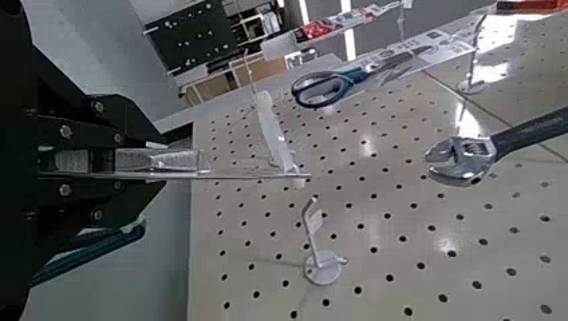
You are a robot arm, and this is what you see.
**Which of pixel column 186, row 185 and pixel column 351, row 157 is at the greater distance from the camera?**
Pixel column 186, row 185.

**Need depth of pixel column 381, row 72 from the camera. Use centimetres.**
33.2 cm.

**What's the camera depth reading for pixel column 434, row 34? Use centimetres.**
36.0 cm.

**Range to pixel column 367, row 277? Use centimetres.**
25.1 cm.

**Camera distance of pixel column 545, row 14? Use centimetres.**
33.9 cm.

